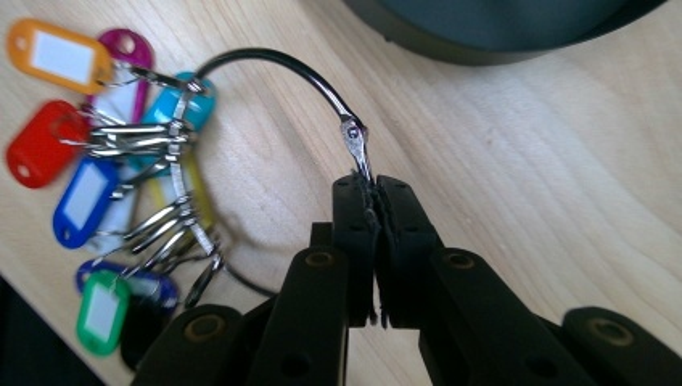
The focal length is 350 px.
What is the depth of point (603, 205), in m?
0.15
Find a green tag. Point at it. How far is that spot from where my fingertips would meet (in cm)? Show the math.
Where the fingertips would meet: at (368, 213), depth ≈ 11.2 cm
Green tag: at (105, 291), depth ≈ 14.7 cm
Ahead = object depth - fingertip depth = 14.7 - 11.2 = 3.5 cm
Right of the fingertips ≈ -10.9 cm
Down from the fingertips ≈ 3.6 cm
Total distance = √(ahead² + right² + down²) = √(3.5² + (-10.9)² + 3.6²) = 12.0 cm
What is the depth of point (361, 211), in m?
0.09
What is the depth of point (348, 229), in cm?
8.1
